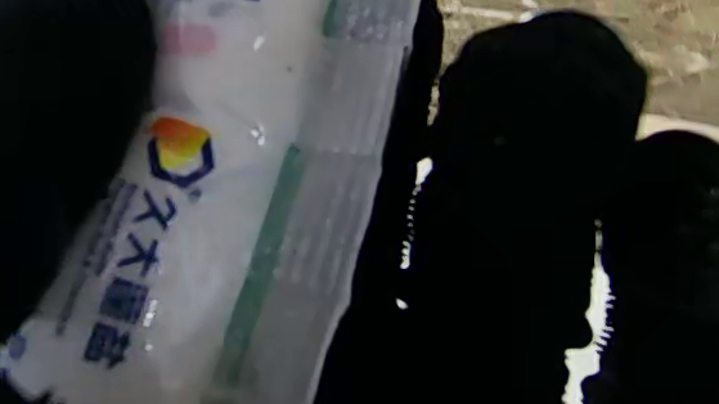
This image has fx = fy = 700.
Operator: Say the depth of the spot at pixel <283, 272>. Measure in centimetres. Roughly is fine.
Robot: 8 cm
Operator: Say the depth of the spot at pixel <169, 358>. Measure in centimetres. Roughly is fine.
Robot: 8 cm
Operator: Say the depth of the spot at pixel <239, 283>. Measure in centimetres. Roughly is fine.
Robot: 8 cm
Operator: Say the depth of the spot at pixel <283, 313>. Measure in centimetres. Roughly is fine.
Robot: 8 cm
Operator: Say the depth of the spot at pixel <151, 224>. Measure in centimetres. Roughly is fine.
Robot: 8 cm
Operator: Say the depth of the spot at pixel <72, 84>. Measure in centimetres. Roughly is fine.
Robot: 7 cm
